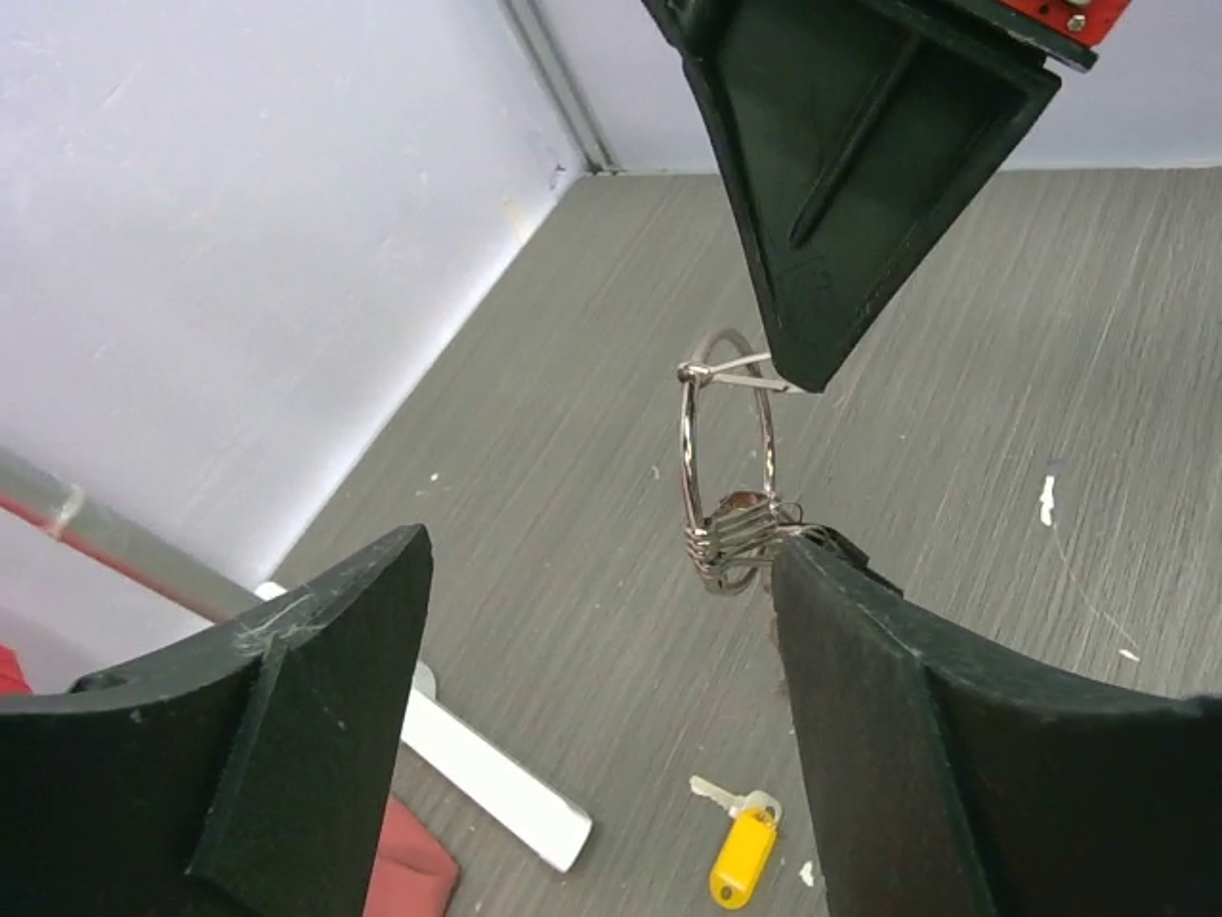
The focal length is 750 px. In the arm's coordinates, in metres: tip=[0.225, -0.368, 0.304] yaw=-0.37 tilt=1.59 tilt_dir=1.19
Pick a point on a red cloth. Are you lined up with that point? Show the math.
Red cloth: pixel (413, 877)
Spot straight below the gripper: (856, 864)
Error right in the picture ≈ -0.235 m
Error up in the picture ≈ 0.008 m
Picture right, in the arm's axes = (cos(yaw), sin(yaw)) = (cos(-0.37), sin(-0.37)) = (0.932, -0.362)
Picture up, in the arm's axes = (-sin(yaw), cos(yaw)) = (0.362, 0.932)
Move = error right × picture right + error up × picture up = -0.235 × (0.932, -0.362) + 0.008 × (0.362, 0.932) = (-0.216, 0.093) m
Goal = tip + move = (0.225, -0.368) + (-0.216, 0.093) = (0.009, -0.275) m
Length of the move = √((-0.216)² + 0.093²) = 0.235 m
Lined up (within 0.02 m)? 0.235 ≥ 0.02, so no
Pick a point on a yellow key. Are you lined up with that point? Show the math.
Yellow key: pixel (749, 845)
Spot straight below the gripper: (856, 864)
Error right in the picture ≈ -0.050 m
Error up in the picture ≈ 0.012 m
Picture right, in the arm's axes = (cos(yaw), sin(yaw)) = (cos(-0.37), sin(-0.37)) = (0.932, -0.362)
Picture up, in the arm's axes = (-sin(yaw), cos(yaw)) = (0.362, 0.932)
Move = error right × picture right + error up × picture up = -0.050 × (0.932, -0.362) + 0.012 × (0.362, 0.932) = (-0.042, 0.029) m
Goal = tip + move = (0.225, -0.368) + (-0.042, 0.029) = (0.183, -0.339) m
Length of the move = √((-0.042)² + 0.029²) = 0.051 m
Lined up (within 0.02 m)? 0.051 ≥ 0.02, so no
